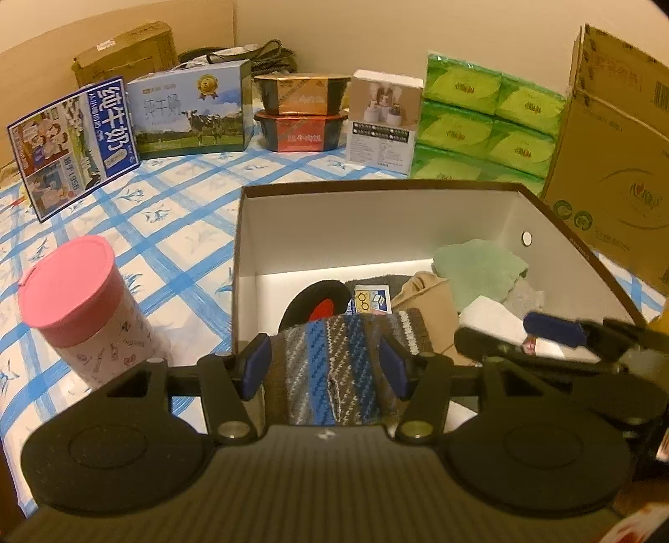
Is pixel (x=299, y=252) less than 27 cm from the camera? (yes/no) no
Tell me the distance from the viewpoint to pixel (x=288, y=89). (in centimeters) 55.7 cm
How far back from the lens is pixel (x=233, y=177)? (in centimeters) 54.9 cm
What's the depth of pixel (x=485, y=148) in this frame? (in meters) 0.472 m
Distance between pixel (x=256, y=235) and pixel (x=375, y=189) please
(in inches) 5.2 in
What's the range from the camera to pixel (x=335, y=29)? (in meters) 1.025 m
